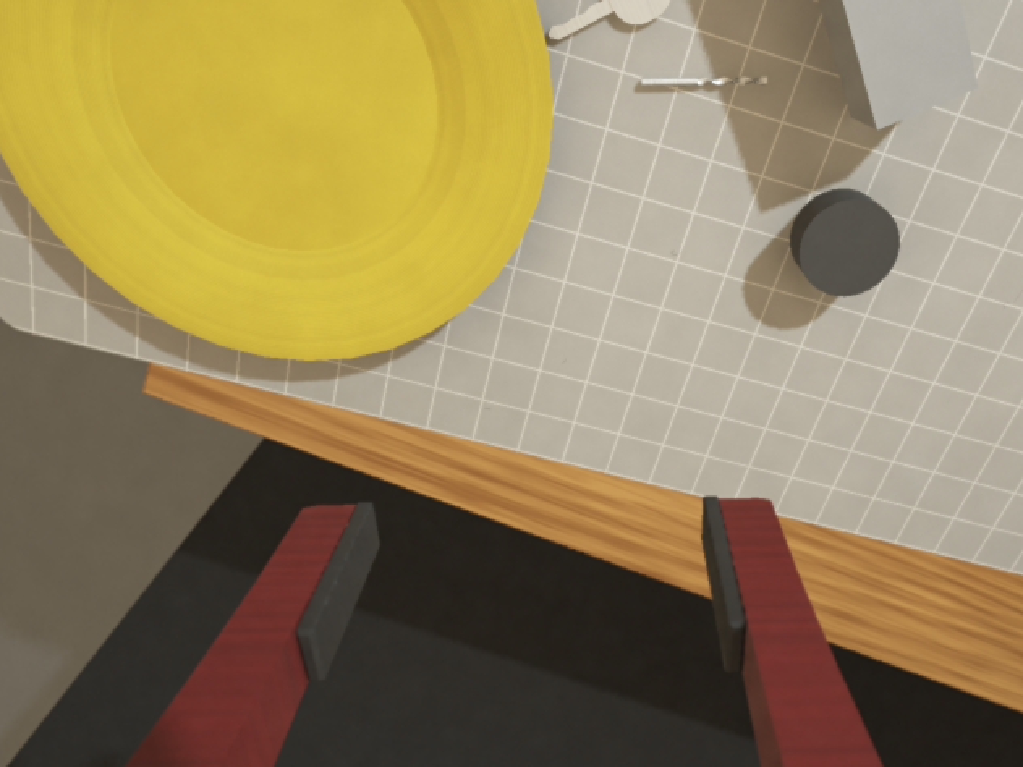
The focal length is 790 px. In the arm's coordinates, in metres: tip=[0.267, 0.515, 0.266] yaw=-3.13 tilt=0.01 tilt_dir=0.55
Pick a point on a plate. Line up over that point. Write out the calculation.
Plate: at (275, 154)
Going straight down, the gripper lands at: (588, 154)
Error right in the picture ~ -0.140 m
Error up in the picture ~ 0.003 m
Picture right, in the arm's axes = (cos(yaw), sin(yaw)) = (cos(-3.13), sin(-3.13)) = (-1.000, -0.012)
Picture up, in the arm's axes = (-sin(yaw), cos(yaw)) = (0.012, -1.000)
Move = error right * picture right + error up * picture up = -0.140 * (-1.000, -0.012) + 0.003 * (0.012, -1.000) = (0.140, -0.001) m
Target = tip + move = (0.267, 0.515) + (0.140, -0.001) = (0.407, 0.514) m
Distance to move = sqrt(0.140**2 + (-0.001)**2) = 0.140 m
Lined up already (within 0.02 m)? 0.140 >= 0.02, so no
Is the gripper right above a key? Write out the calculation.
Key: at (622, 10)
Going straight down, the gripper lands at: (588, 154)
Error right in the picture ~ 0.016 m
Error up in the picture ~ 0.059 m
Picture right, in the arm's axes = (cos(yaw), sin(yaw)) = (cos(-3.13), sin(-3.13)) = (-1.000, -0.012)
Picture up, in the arm's axes = (-sin(yaw), cos(yaw)) = (0.012, -1.000)
Move = error right * picture right + error up * picture up = 0.016 * (-1.000, -0.012) + 0.059 * (0.012, -1.000) = (-0.015, -0.059) m
Target = tip + move = (0.267, 0.515) + (-0.015, -0.059) = (0.252, 0.456) m
Distance to move = sqrt((-0.015)**2 + (-0.059)**2) = 0.061 m
Lined up (within 0.02 m)? 0.061 >= 0.02, so no
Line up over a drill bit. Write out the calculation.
Drill bit: at (700, 81)
Going straight down, the gripper lands at: (588, 154)
Error right in the picture ~ 0.049 m
Error up in the picture ~ 0.030 m
Picture right, in the arm's axes = (cos(yaw), sin(yaw)) = (cos(-3.13), sin(-3.13)) = (-1.000, -0.012)
Picture up, in the arm's axes = (-sin(yaw), cos(yaw)) = (0.012, -1.000)
Move = error right * picture right + error up * picture up = 0.049 * (-1.000, -0.012) + 0.030 * (0.012, -1.000) = (-0.049, -0.031) m
Target = tip + move = (0.267, 0.515) + (-0.049, -0.031) = (0.218, 0.484) m
Distance to move = sqrt((-0.049)**2 + (-0.031)**2) = 0.058 m
Lined up already (within 0.02 m)? 0.058 >= 0.02, so no
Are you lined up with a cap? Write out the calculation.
Cap: at (844, 241)
Going straight down, the gripper lands at: (588, 154)
Error right in the picture ~ 0.115 m
Error up in the picture ~ -0.036 m
Picture right, in the arm's axes = (cos(yaw), sin(yaw)) = (cos(-3.13), sin(-3.13)) = (-1.000, -0.012)
Picture up, in the arm's axes = (-sin(yaw), cos(yaw)) = (0.012, -1.000)
Move = error right * picture right + error up * picture up = 0.115 * (-1.000, -0.012) + (-0.036) * (0.012, -1.000) = (-0.115, 0.035) m
Target = tip + move = (0.267, 0.515) + (-0.115, 0.035) = (0.152, 0.550) m
Distance to move = sqrt((-0.115)**2 + 0.035**2) = 0.120 m
Lined up (within 0.02 m)? 0.120 >= 0.02, so no
